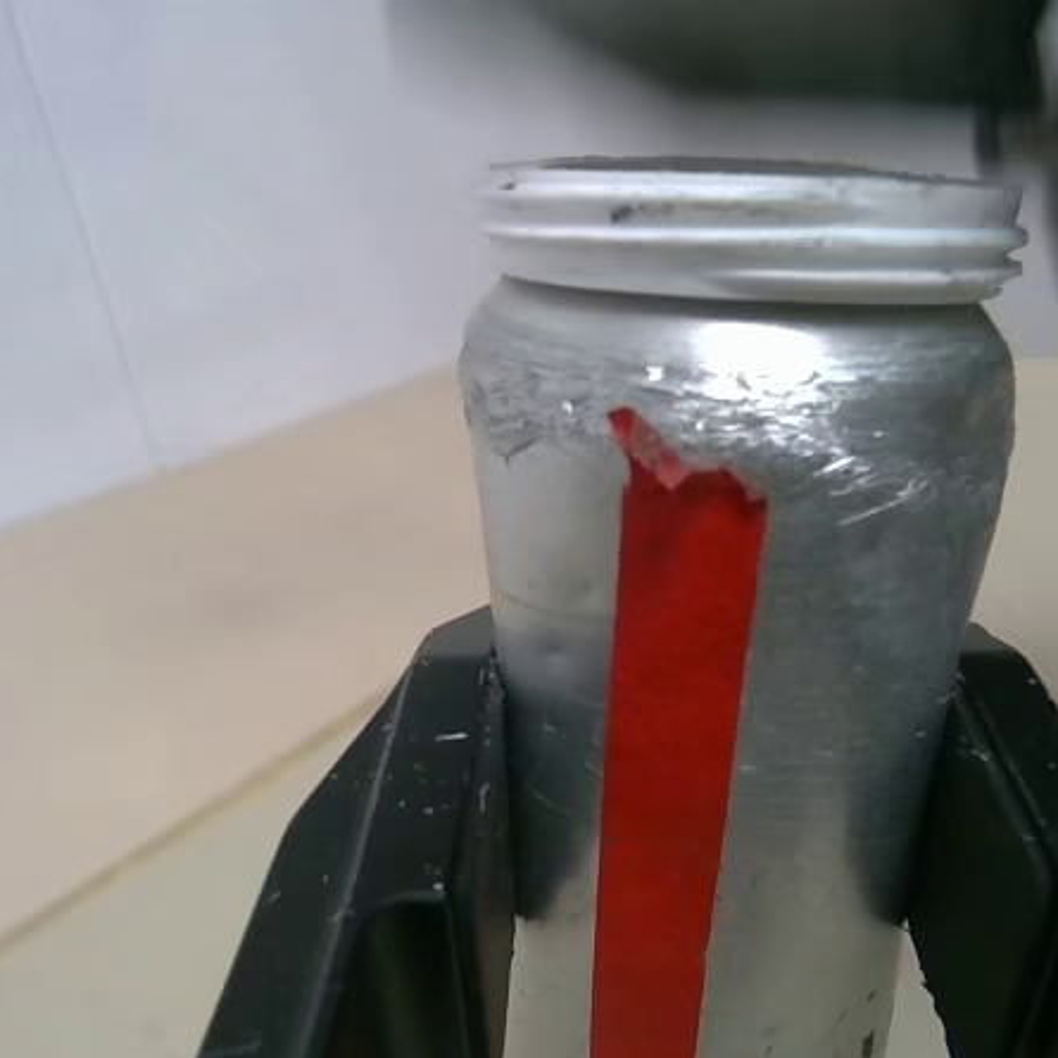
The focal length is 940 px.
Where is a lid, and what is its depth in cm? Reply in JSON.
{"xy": [669, 227], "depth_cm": 5.8}
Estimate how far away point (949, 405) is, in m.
0.06
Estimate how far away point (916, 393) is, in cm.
6.1
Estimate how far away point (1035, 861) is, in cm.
6.1
